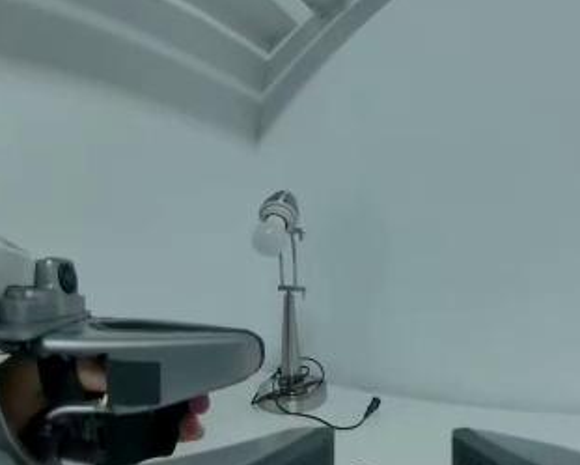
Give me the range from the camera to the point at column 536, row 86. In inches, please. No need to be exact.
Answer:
16in
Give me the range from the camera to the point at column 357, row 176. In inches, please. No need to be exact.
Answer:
26in
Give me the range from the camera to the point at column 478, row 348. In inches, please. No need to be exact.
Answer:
16in
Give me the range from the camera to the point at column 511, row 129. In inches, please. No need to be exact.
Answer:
17in
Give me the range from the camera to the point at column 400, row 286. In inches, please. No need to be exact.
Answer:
22in
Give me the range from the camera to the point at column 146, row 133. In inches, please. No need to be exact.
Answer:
28in
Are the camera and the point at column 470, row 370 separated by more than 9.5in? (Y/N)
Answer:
Y
